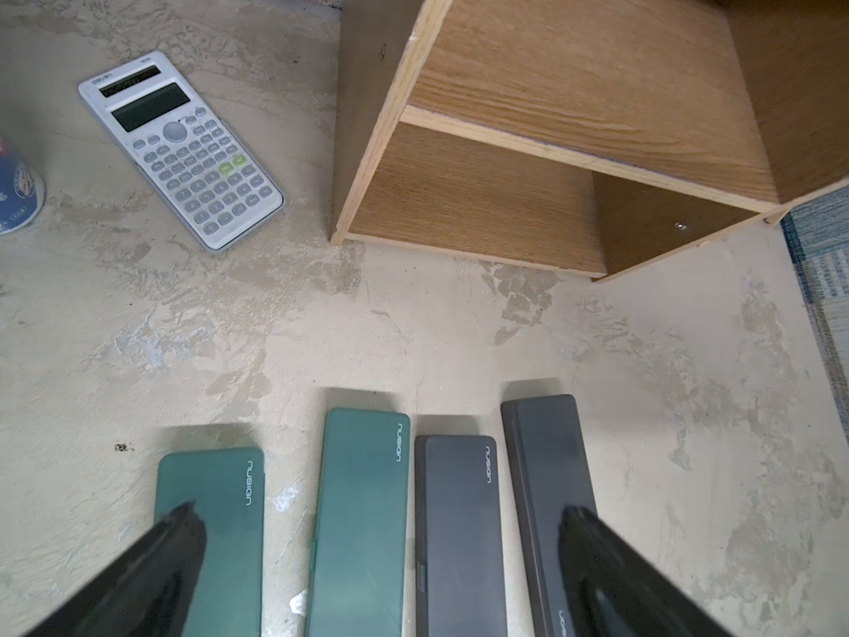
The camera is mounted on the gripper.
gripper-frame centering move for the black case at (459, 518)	2.3 inches to the right, then 7.2 inches down
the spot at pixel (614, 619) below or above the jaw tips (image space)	below
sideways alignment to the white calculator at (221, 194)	5.3 inches to the left
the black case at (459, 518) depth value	11.7 inches
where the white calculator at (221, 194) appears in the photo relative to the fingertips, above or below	above
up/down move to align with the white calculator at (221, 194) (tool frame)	1.2 inches up
